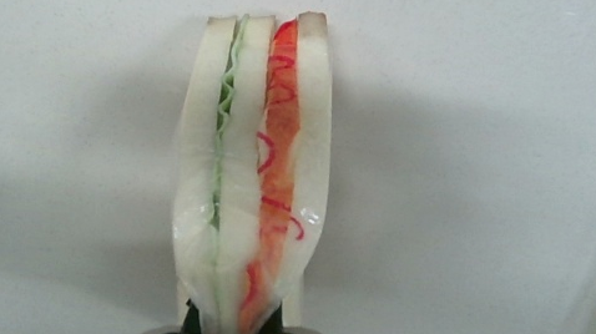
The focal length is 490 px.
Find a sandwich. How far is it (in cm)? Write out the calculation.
Location: (252, 183)
Opposite edges: (171, 221), (321, 232)
Apparent size = sqrt((321 - 171)^2 + (232 - 221)^2) = 150 px
True size: about 4.2 cm
Distance = focal length * true size / apparent size = 490 * 4.2 / 150 = 13.7 cm
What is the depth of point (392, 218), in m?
0.23
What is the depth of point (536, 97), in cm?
21.5
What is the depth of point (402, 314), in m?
0.25
